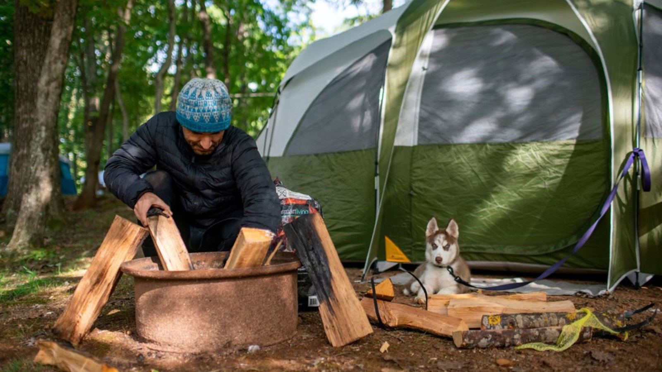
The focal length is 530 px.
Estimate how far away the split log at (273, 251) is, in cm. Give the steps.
Edges: (282, 238), (265, 265)
True size ≈ 16.6 cm
Size in pixels = √((282 - 265)² + (265 - 238)²) = 32 px
Depth = focal length · true size / size in pixels = 530 · 16.6 / 32 = 274.9 cm
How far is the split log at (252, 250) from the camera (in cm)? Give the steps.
Edges: (223, 268), (274, 234)
True size ≈ 28.5 cm
Size in pixels = √((274 - 223)² + (268 - 234)²) = 61 px
Depth = focal length · true size / size in pixels = 530 · 28.5 / 61 = 247.6 cm
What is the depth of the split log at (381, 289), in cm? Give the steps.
Edges: (365, 294), (394, 294)
True size ≈ 17.1 cm
Size in pixels = 394 - 365 = 29 px
Depth = focal length · true size / size in pixels = 530 · 17.1 / 29 = 312.5 cm
